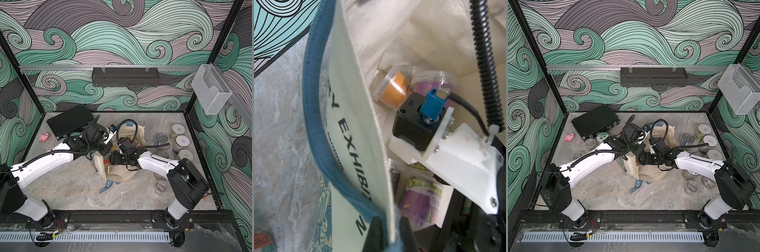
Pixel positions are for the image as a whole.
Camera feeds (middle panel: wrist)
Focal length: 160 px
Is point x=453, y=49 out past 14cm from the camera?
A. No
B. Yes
B. Yes
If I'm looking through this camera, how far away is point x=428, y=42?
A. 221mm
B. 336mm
A. 221mm
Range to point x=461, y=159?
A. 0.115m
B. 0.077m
A. 0.115m
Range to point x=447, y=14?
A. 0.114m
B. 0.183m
B. 0.183m
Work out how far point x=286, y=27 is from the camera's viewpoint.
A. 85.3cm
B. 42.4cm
B. 42.4cm
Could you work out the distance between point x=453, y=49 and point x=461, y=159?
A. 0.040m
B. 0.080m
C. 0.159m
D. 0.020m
C. 0.159m
